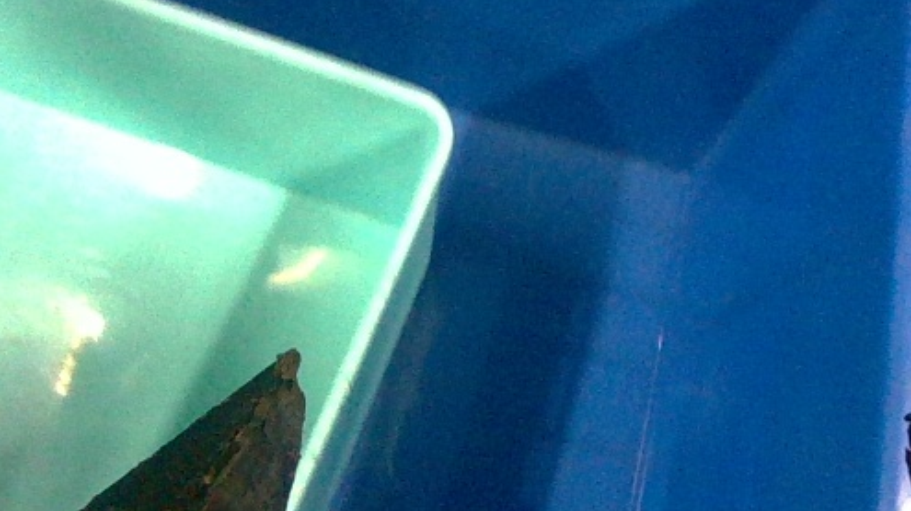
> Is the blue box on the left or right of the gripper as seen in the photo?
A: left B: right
B
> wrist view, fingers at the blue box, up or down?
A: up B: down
A
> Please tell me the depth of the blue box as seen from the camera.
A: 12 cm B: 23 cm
B
